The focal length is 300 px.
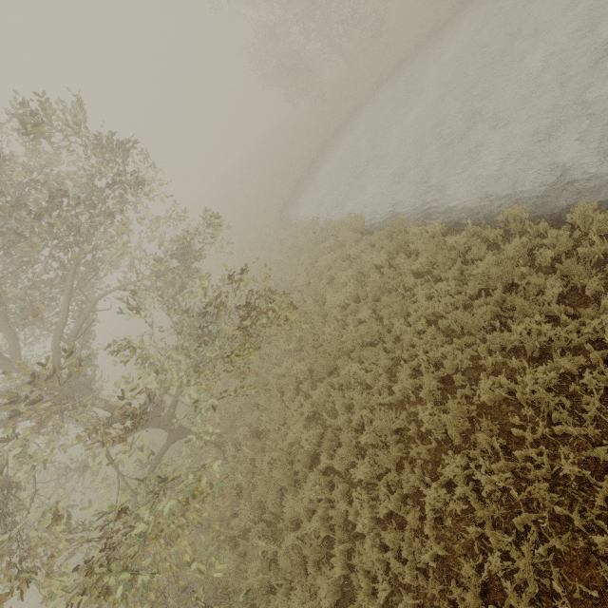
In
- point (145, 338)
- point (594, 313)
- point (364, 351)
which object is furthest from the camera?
point (145, 338)

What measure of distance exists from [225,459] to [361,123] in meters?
20.3

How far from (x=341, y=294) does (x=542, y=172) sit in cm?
649

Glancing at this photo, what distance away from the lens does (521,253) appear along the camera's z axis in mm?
6434

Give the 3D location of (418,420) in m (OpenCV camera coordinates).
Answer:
(2.48, 2.53, 6.60)

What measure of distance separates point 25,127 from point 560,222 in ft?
35.6

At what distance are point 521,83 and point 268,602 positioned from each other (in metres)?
17.5

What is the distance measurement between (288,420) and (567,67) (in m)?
14.4

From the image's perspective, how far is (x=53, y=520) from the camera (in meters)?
4.38

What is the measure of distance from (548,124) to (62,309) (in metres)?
14.6

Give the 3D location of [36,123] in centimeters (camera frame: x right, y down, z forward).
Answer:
(-471, -319, 536)

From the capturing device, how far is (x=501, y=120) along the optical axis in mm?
10719

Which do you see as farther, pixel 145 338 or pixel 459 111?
pixel 145 338

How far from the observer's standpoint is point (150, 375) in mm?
5605

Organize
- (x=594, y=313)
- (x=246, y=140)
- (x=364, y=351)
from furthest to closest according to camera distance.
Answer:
(x=246, y=140)
(x=364, y=351)
(x=594, y=313)

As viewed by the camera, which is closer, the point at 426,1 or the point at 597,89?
the point at 597,89

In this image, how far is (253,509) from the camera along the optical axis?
7.78 meters

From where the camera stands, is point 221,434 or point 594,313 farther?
point 221,434

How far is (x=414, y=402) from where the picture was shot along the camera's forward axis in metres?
6.88

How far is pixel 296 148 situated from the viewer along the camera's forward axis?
25344 mm

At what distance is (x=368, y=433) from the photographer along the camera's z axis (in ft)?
23.0

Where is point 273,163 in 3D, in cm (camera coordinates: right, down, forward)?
(-286, -1299, 2817)
